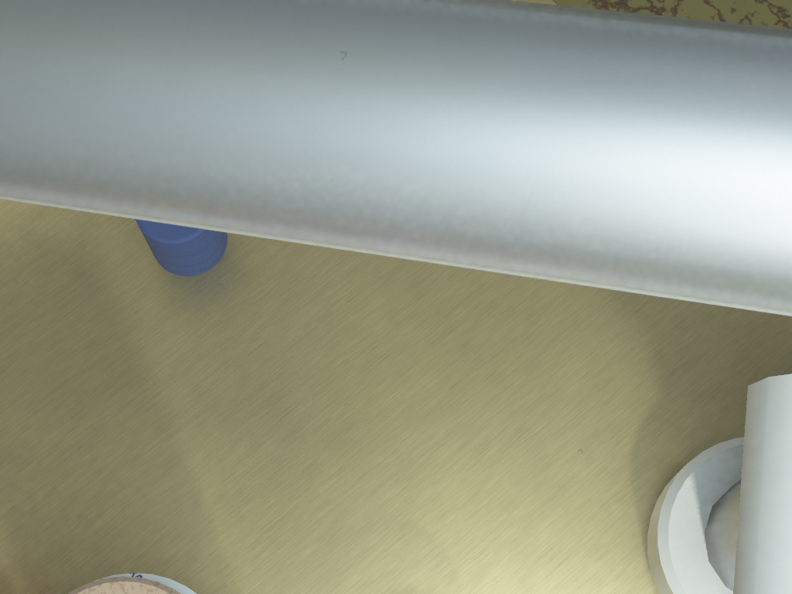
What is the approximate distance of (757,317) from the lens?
0.664m

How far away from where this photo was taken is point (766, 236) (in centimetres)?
24.9

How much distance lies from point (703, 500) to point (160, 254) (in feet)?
0.903

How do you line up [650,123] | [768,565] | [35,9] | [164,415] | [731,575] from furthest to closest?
[164,415], [731,575], [768,565], [35,9], [650,123]

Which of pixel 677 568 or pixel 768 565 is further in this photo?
pixel 677 568

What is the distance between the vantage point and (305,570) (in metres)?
0.628

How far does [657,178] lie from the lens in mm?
250

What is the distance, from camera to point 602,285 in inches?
10.91

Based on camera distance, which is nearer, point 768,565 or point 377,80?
point 377,80

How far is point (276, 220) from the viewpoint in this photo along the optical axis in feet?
0.923

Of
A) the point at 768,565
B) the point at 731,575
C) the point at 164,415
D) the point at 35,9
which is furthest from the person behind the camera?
the point at 164,415

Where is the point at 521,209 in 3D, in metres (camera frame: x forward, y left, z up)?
(0.260, -0.024, 0.017)

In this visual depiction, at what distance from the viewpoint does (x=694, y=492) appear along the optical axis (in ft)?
1.979

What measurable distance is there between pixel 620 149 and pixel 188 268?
43.3 cm

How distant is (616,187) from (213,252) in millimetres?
426

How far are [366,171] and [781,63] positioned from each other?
0.080 m

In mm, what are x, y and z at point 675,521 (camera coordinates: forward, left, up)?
(599, -123, -99)

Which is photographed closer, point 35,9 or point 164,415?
point 35,9

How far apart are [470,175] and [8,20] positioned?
10.3 cm

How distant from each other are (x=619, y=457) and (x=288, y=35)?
1.363 ft

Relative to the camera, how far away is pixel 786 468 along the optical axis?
18.80 inches

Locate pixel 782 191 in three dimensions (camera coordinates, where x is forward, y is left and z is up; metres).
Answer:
(0.245, -0.070, 0.019)

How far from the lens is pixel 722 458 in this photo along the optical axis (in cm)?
60.8
